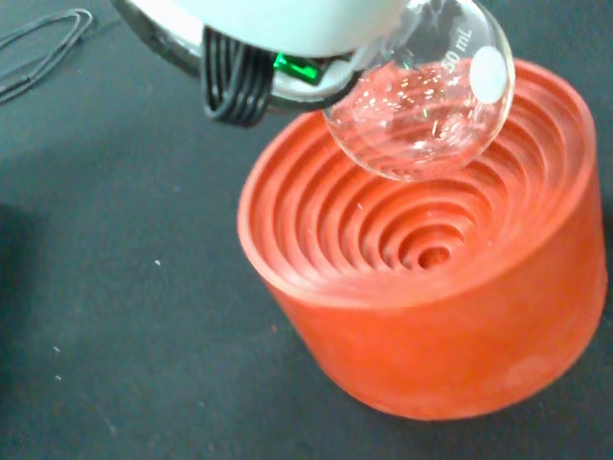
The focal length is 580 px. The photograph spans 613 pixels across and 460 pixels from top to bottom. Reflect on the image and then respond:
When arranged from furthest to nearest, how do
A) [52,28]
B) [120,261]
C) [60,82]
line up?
[52,28] > [60,82] > [120,261]

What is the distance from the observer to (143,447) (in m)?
0.187

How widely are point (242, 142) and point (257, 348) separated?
0.124 m

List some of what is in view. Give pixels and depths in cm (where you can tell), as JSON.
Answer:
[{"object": "round-bottom flask", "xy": [421, 101]}, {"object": "red stand", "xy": [431, 278], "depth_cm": 13.3}]

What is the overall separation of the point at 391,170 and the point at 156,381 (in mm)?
113

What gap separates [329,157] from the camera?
7.08 inches

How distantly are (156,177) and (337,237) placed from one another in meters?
0.153

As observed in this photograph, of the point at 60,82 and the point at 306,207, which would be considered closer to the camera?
the point at 306,207

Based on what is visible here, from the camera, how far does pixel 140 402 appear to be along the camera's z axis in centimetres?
20.0

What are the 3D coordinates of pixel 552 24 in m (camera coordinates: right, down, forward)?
(0.106, -0.090, 0.258)

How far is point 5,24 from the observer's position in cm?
60.8

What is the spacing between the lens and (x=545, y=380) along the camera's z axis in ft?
0.488

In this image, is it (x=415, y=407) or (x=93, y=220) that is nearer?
(x=415, y=407)

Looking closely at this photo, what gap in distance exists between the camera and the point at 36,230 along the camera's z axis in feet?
0.989

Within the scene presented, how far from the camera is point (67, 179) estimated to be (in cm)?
32.6

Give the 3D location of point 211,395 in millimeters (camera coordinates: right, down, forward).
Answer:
(-32, 53, 191)

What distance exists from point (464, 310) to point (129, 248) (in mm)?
177

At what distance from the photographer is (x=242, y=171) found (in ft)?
0.886
